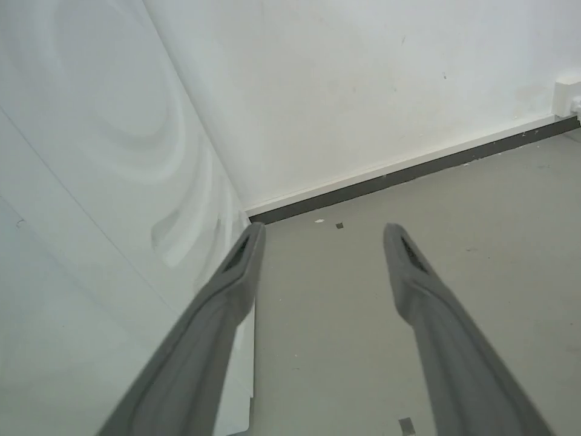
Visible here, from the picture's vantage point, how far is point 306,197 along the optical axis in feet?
2.647

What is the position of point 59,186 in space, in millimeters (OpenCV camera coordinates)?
(-182, -25, 247)

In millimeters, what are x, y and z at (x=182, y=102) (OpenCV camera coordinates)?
(-206, -222, 587)

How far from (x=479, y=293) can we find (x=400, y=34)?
0.552 meters

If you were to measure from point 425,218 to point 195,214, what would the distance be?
1.671 feet

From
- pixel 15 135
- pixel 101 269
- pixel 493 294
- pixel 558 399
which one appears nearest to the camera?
pixel 15 135

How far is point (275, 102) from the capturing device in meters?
0.670

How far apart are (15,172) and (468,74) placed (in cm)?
82.3

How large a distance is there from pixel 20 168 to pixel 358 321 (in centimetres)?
50.1

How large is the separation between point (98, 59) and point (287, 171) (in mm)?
473

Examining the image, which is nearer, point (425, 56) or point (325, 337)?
point (325, 337)

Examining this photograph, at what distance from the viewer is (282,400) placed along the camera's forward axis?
47.2 centimetres

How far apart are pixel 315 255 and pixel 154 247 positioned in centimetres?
42.0

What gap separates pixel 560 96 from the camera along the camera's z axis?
694mm

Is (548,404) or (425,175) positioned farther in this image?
(425,175)

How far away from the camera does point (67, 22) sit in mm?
312

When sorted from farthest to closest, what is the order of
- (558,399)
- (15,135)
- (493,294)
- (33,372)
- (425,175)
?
(425,175), (493,294), (558,399), (33,372), (15,135)

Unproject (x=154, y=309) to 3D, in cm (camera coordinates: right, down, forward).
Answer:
(-13.6, 9.2, 31.2)

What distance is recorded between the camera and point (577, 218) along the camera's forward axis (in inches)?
21.33

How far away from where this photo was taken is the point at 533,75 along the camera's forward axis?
26.59 inches

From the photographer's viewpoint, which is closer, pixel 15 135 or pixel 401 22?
pixel 15 135

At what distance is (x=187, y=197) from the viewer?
477mm

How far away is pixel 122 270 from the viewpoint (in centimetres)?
28.6
